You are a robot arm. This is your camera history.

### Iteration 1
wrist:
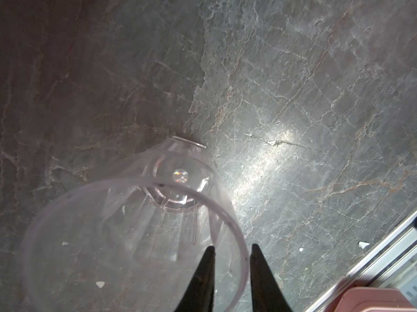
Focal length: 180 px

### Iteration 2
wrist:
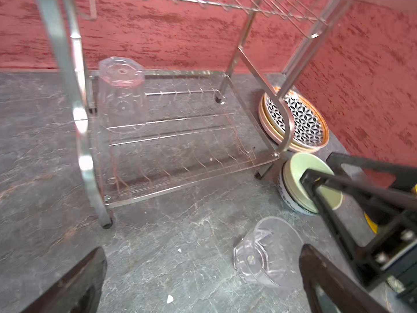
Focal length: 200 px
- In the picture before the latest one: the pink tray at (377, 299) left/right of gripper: Right.
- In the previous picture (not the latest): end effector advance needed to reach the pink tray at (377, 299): 0.050 metres.
